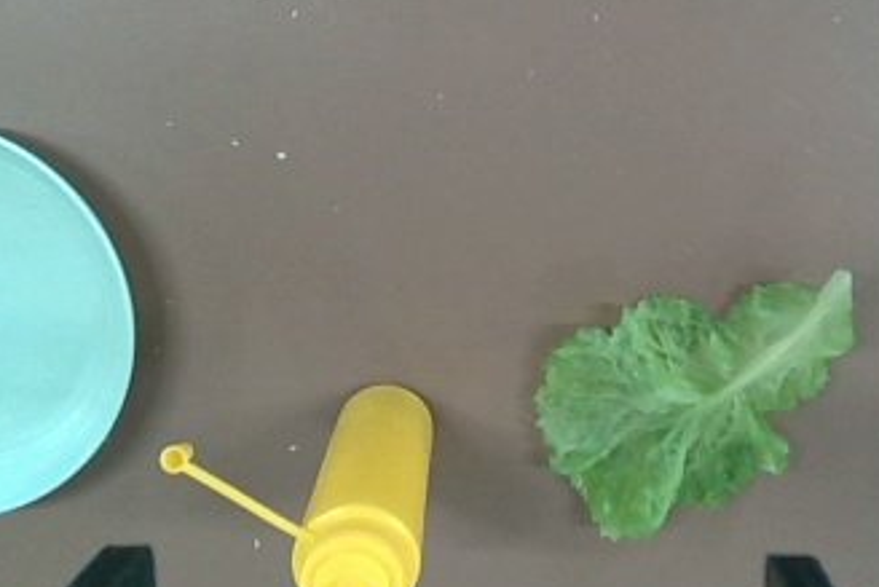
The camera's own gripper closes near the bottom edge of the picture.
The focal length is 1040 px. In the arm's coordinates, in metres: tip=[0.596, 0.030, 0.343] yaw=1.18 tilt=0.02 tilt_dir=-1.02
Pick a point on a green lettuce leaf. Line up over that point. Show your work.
Green lettuce leaf: pixel (657, 403)
Where the gripper would land: (516, 229)
Gap right in the picture ~ 0.068 m
Gap up in the picture ~ -0.083 m
Picture right, in the arm's axes = (cos(yaw), sin(yaw)) = (cos(1.18), sin(1.18)) = (0.381, 0.925)
Picture up, in the arm's axes = (-sin(yaw), cos(yaw)) = (-0.925, 0.381)
Move = gap right * picture right + gap up * picture up = 0.068 * (0.381, 0.925) + (-0.083) * (-0.925, 0.381) = (0.103, 0.031) m
Goal = tip + move = (0.596, 0.030) + (0.103, 0.031) = (0.699, 0.061) m
Distance to move = sqrt(0.103**2 + 0.031**2) = 0.108 m
Lined up before moving (within 0.02 m)? 0.108 >= 0.02, so no
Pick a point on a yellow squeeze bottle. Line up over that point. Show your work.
Yellow squeeze bottle: pixel (360, 537)
Where the gripper would land: (516, 229)
Gap right in the picture ~ -0.054 m
Gap up in the picture ~ -0.088 m
Picture right, in the arm's axes = (cos(yaw), sin(yaw)) = (cos(1.18), sin(1.18)) = (0.381, 0.925)
Picture up, in the arm's axes = (-sin(yaw), cos(yaw)) = (-0.925, 0.381)
Move = gap right * picture right + gap up * picture up = -0.054 * (0.381, 0.925) + (-0.088) * (-0.925, 0.381) = (0.061, -0.083) m
Goal = tip + move = (0.596, 0.030) + (0.061, -0.083) = (0.657, -0.053) m
Distance to move = sqrt(0.061**2 + (-0.083)**2) = 0.103 m
Lined up before moving (within 0.02 m)? 0.103 >= 0.02, so no
